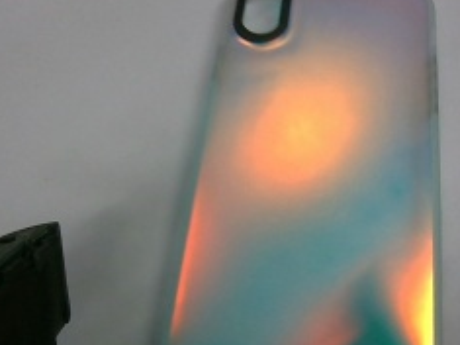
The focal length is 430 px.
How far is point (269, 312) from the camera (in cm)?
12.5
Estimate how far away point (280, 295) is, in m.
0.13
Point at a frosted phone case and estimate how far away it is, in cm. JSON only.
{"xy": [300, 324], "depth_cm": 12.4}
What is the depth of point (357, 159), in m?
0.14
